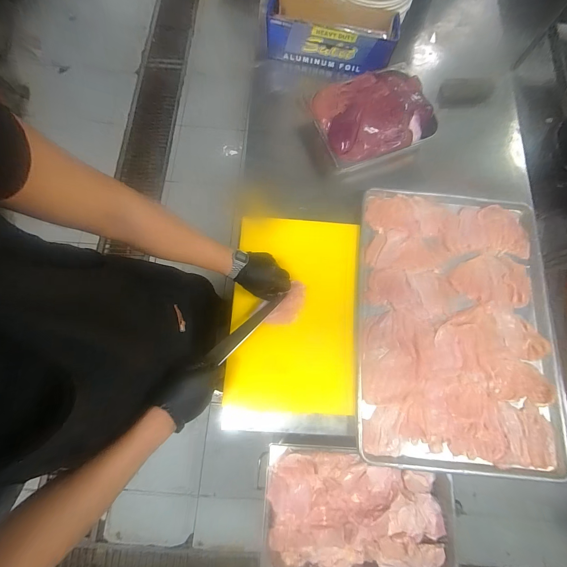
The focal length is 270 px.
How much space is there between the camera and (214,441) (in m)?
1.232

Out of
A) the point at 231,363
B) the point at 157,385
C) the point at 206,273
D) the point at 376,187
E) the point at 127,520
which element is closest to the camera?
the point at 157,385

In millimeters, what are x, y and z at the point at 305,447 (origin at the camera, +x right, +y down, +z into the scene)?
(63, 470, 769)

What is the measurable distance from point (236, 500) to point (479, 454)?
1118 millimetres

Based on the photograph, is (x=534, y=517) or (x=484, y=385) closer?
(x=484, y=385)

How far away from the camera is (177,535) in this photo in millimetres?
1217

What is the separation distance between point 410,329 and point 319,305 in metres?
0.224

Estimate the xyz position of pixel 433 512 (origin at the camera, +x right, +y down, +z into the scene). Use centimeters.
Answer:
(42.9, 65.6, 76.7)

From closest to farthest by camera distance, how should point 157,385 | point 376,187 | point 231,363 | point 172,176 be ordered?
point 157,385 < point 231,363 < point 376,187 < point 172,176

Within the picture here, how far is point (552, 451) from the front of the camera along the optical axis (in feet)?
1.930

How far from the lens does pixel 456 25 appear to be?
935mm

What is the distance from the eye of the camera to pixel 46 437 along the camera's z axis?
37.3 cm

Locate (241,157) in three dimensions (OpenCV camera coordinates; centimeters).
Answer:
(-26.4, -79.6, 173.5)

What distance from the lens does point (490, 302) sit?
2.218 ft

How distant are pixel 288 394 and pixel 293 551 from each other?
53.3 cm

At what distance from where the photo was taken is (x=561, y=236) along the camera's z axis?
59.67 inches

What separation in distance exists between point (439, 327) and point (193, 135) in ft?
5.728

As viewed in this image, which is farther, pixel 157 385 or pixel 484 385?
pixel 484 385

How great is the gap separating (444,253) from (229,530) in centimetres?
146.6

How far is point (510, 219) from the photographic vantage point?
739 millimetres

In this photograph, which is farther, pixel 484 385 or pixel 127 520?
pixel 127 520

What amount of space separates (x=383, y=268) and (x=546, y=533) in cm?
160.2

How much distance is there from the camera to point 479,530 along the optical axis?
1.251 m
